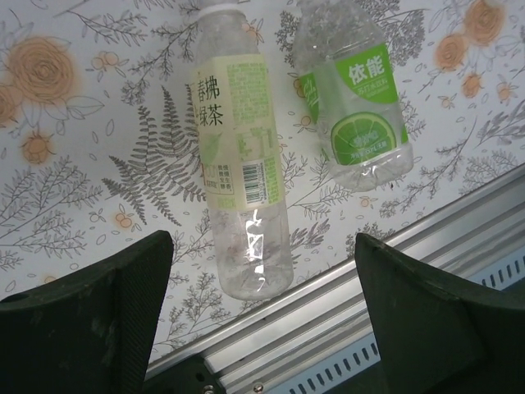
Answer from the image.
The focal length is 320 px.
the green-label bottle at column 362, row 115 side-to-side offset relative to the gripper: right: 7 cm
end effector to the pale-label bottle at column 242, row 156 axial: 7 cm
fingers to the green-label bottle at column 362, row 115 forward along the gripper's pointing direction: 11 cm
